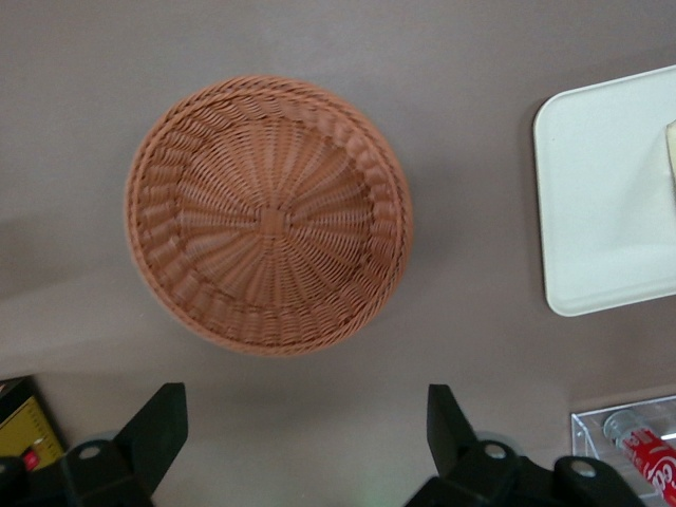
point <371, 203> distance from viewpoint:
447 mm
point <397, 20> distance from viewpoint:
406 mm
point <219, 405> distance from viewpoint:
550 mm
